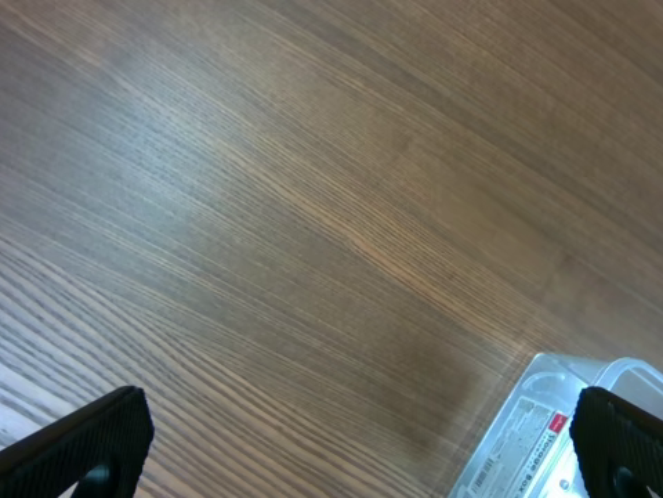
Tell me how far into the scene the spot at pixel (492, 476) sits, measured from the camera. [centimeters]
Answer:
Approximately 28.5 cm
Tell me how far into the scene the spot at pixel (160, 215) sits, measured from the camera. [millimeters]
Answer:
Approximately 325 mm
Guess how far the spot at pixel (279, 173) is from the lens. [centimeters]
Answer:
Approximately 33.7 cm
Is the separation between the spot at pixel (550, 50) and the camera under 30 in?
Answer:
Yes
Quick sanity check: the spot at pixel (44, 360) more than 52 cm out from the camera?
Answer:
No
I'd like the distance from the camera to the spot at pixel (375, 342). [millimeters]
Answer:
Approximately 339 mm
